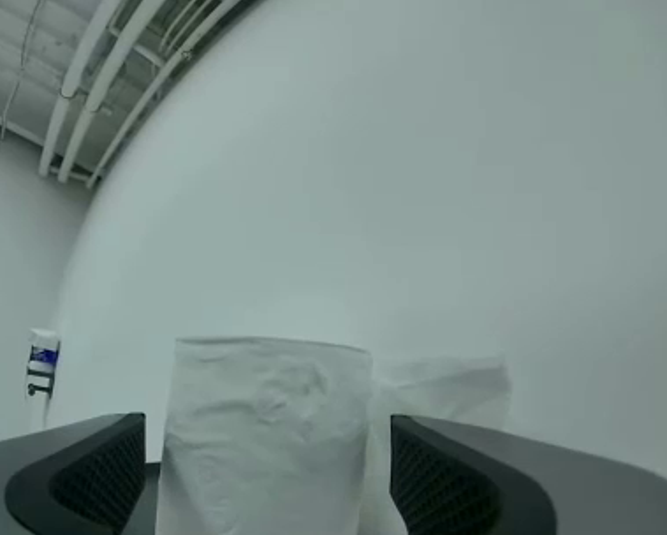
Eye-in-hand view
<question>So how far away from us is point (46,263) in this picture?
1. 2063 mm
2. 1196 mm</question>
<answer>2</answer>
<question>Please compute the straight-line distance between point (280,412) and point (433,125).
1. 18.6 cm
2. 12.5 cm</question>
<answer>1</answer>
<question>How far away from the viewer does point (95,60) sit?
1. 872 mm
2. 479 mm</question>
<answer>1</answer>
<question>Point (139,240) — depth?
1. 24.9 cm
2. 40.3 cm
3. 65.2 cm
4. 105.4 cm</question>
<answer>2</answer>
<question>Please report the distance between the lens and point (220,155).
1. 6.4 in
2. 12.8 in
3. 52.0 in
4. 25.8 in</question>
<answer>2</answer>
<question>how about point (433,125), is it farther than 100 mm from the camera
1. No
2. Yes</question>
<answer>2</answer>
